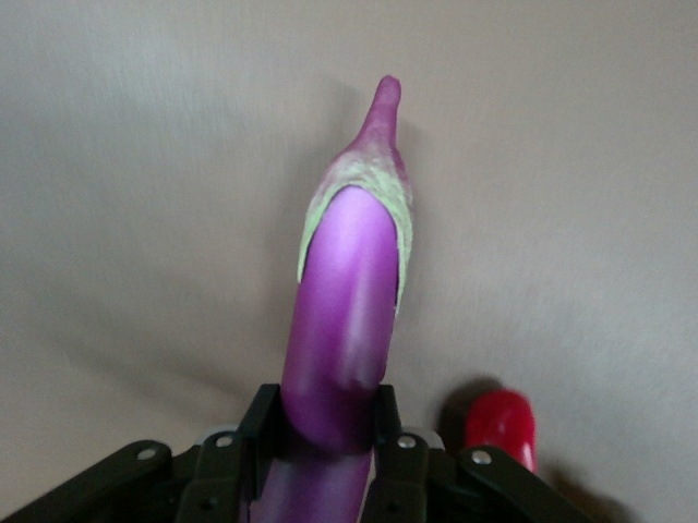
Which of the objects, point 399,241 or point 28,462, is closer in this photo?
point 399,241

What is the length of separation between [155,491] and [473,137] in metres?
0.16

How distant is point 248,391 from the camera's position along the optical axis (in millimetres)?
174

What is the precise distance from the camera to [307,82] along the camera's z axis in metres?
0.17

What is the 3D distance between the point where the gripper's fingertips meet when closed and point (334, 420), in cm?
3.9

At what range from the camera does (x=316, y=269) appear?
12.9 cm

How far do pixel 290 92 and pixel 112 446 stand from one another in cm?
16.2

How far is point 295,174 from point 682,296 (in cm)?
16.8

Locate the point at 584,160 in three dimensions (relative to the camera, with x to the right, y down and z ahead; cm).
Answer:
(9.4, -4.3, 16.9)

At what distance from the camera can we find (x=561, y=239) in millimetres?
172

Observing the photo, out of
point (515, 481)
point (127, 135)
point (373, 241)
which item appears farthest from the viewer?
point (127, 135)

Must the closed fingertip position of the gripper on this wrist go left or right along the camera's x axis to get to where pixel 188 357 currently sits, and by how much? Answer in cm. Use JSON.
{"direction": "left", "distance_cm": 5.7}

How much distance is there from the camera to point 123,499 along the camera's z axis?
3.82 inches

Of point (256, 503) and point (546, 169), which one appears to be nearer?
point (256, 503)

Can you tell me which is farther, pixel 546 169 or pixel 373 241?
pixel 546 169

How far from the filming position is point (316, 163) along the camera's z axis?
16.7cm

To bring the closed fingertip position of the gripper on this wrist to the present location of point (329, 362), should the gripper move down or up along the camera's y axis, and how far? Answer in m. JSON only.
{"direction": "up", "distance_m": 0.033}

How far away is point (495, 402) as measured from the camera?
0.16 m

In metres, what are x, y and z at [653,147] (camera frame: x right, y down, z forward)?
(0.122, -0.048, 0.170)

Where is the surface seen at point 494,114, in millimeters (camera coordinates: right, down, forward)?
(56, -60, 167)

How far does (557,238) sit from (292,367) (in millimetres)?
118

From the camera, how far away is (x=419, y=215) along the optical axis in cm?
17.0

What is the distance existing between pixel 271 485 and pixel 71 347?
4.10 inches

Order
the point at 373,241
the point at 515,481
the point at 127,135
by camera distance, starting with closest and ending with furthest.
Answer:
1. the point at 515,481
2. the point at 373,241
3. the point at 127,135

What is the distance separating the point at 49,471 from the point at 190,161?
0.14 m

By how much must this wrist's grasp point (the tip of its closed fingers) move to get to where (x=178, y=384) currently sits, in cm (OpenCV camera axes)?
(-6.1, -1.4, 0.9)

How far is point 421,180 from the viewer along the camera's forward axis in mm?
168
